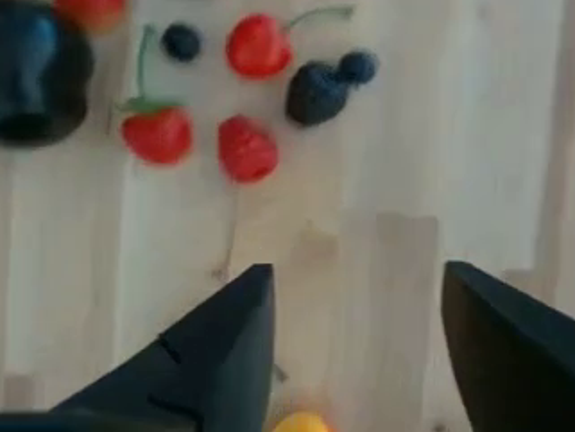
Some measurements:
The surface at 181,172 sits ten inches from the camera.
Along the camera's viewing axis, the surface at 568,2 is nine inches out.
The nearer to the camera, of the surface at 538,382 and the surface at 215,147, is the surface at 538,382.
The estimated depth of the surface at 307,413 from the camera is ten inches.
Looking through the camera, the surface at 416,411 is about ten inches away.
